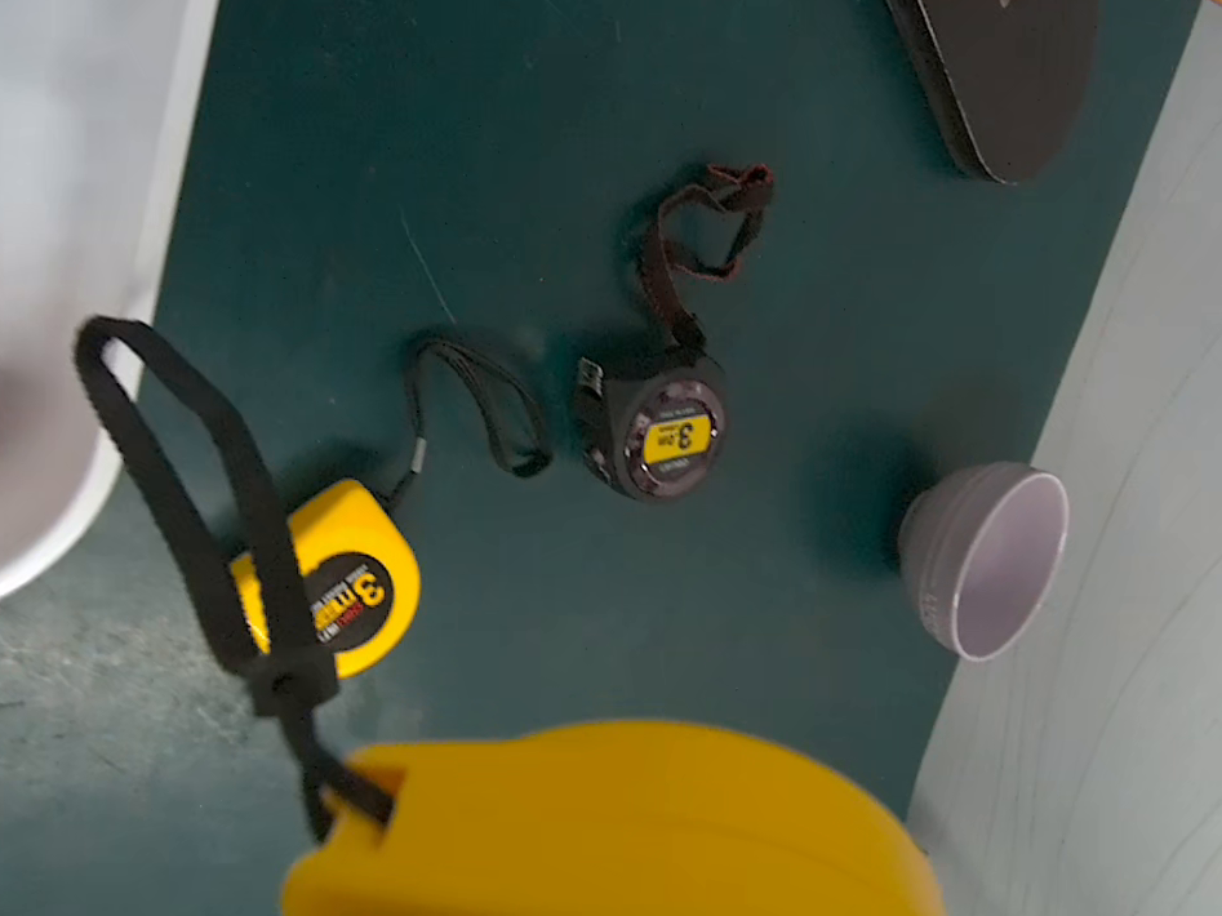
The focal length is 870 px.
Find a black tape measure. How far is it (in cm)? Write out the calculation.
Location: (652, 396)
Edges: (631, 495), (696, 178)
Span in pixels = √((696 - 631)² + (495 - 178)²) = 324 px
True span ≈ 12.5 cm
Distance = focal length · true span / span in pixels = 870 · 12.5 / 324 = 33.6 cm
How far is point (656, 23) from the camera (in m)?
0.327
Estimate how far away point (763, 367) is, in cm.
42.1
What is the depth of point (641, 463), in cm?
34.8
